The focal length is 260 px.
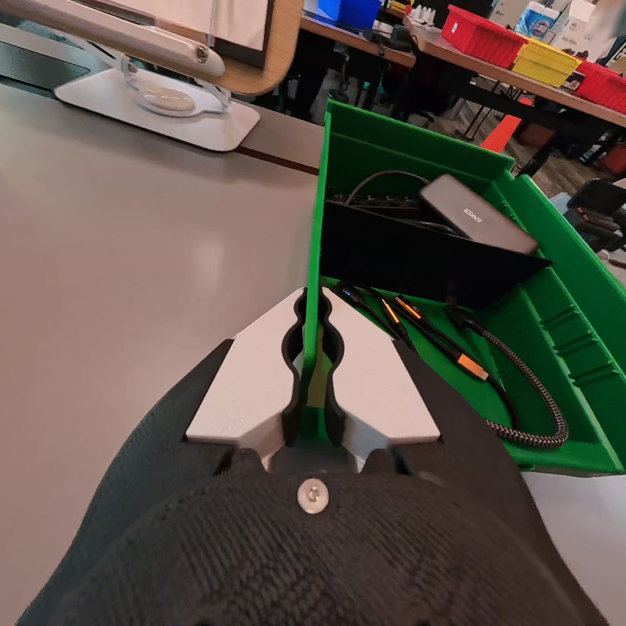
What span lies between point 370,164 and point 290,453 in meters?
0.301

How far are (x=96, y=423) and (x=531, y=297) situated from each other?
338mm

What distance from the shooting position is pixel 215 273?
0.234 meters

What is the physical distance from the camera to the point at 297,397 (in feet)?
0.240

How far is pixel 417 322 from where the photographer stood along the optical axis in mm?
245

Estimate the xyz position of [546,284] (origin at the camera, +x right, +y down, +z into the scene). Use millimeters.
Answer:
(198, -24, 222)

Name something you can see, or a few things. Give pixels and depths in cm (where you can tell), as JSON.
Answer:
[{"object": "braided cable", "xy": [554, 411]}, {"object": "green bin", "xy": [389, 142], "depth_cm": 28.3}, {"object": "grey USB hub", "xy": [477, 216], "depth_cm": 25.0}, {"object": "black divider", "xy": [423, 260], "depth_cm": 22.9}, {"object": "white stand", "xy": [162, 111], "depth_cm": 35.2}]

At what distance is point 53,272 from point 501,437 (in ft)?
1.063

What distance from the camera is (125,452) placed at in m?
0.060

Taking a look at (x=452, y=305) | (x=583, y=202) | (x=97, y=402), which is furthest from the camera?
(x=583, y=202)

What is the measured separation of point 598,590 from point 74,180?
1.702ft

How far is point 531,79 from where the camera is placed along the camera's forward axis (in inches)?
49.22

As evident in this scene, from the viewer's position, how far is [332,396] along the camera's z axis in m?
0.073

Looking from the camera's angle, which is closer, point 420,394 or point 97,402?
point 420,394

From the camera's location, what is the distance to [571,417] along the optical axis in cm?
18.3

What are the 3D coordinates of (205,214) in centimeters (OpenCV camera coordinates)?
(-11.2, -10.3, 27.4)

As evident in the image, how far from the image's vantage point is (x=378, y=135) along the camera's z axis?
278 mm

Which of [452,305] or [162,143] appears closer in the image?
[452,305]
